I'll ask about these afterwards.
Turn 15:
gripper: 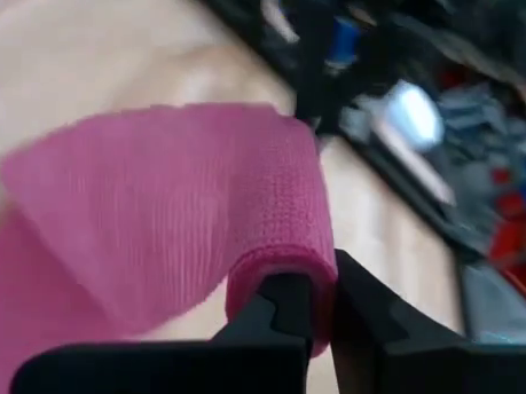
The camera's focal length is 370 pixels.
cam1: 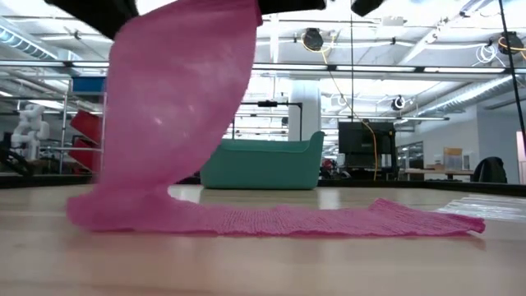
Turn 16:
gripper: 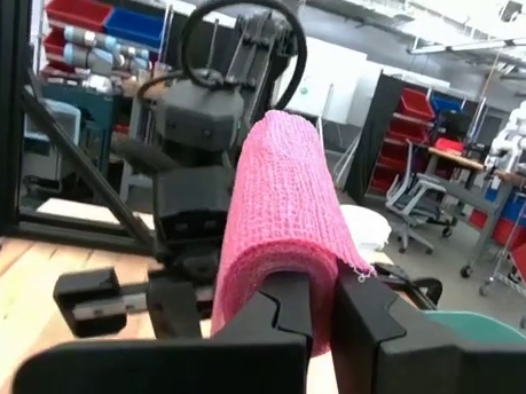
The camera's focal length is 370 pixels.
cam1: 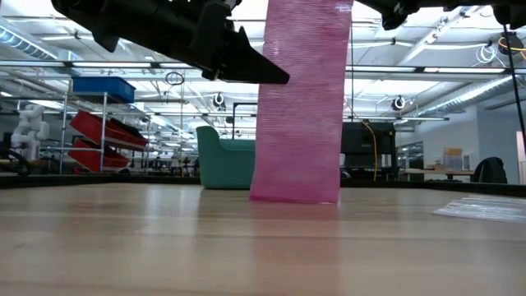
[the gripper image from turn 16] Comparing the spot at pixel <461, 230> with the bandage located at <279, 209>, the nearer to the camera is the bandage located at <279, 209>.
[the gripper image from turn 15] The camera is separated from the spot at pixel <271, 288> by 7.7cm.
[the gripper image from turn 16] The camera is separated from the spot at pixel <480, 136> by 416.7cm.
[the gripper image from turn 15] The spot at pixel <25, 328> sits 20.2cm from the camera.
